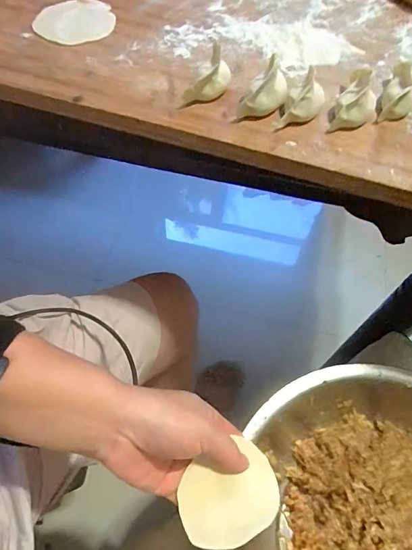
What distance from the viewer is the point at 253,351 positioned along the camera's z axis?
1105 millimetres

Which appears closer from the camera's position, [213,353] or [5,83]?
[5,83]

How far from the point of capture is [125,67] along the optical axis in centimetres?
34.7

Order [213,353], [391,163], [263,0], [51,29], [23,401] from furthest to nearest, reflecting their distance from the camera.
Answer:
[213,353] → [263,0] → [51,29] → [391,163] → [23,401]

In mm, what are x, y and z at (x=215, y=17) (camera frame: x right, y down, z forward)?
(10, -259, 395)

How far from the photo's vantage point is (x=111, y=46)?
361 mm

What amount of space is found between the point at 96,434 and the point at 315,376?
0.255 m

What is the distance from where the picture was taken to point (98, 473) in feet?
2.849

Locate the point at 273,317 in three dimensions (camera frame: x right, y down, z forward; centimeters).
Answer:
(19.7, 12.4, 113.5)

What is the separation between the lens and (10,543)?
12.99 inches

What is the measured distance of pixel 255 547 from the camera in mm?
443

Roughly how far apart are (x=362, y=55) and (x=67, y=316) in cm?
41.4

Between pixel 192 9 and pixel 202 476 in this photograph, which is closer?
pixel 202 476

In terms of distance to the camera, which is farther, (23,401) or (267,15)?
(267,15)

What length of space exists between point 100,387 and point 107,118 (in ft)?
0.699

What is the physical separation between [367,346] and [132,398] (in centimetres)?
43.0

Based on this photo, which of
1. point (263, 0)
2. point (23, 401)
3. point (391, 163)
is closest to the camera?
point (23, 401)

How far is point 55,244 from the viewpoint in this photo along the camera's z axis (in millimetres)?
2059

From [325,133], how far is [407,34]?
7.19 inches

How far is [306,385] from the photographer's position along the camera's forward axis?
43.1 cm

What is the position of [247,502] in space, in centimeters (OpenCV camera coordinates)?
(3.3, 18.1, 31.2)

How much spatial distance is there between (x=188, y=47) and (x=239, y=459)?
365 mm

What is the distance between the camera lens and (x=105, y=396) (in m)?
0.279
